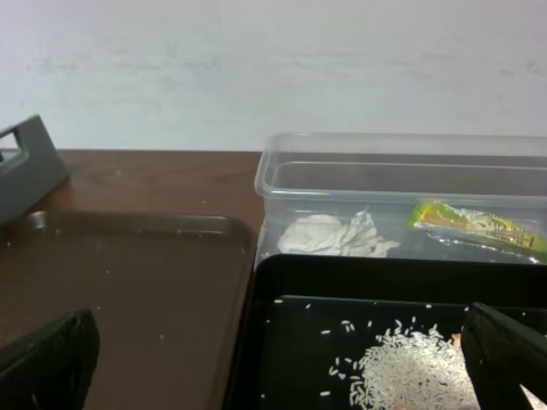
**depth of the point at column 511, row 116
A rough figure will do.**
56 cm

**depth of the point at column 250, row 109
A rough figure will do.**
59 cm

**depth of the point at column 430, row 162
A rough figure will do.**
39 cm

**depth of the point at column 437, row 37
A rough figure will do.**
52 cm

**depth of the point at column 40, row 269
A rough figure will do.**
37 cm

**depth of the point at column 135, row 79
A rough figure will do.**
58 cm

